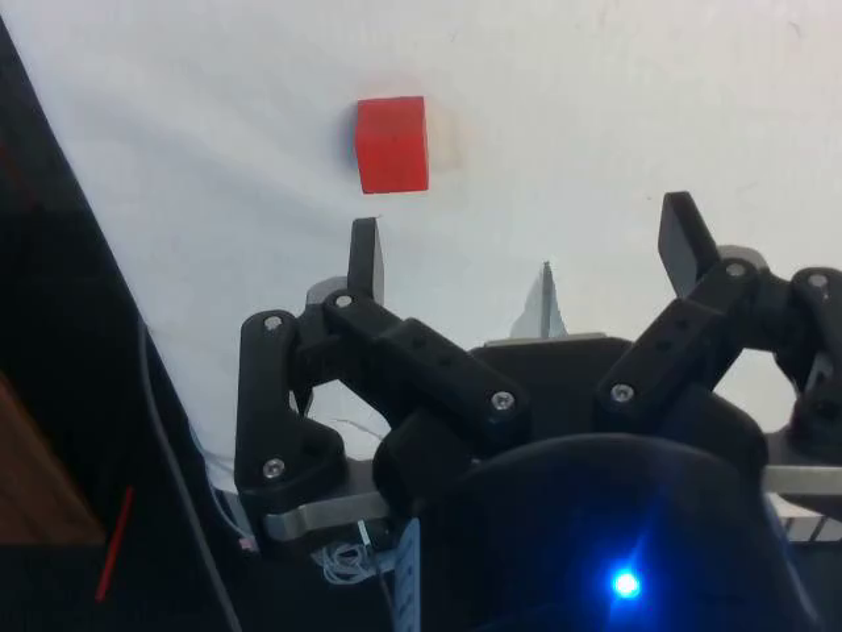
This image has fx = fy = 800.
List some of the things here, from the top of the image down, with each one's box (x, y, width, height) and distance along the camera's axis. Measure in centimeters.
1. red cube: [355, 96, 74, 98], 55.6 cm
2. brown wooden board: [0, 374, 105, 171], 105.9 cm
3. red stick: [95, 486, 39, 117], 114.0 cm
4. coiled white cable: [312, 542, 81, 44], 105.9 cm

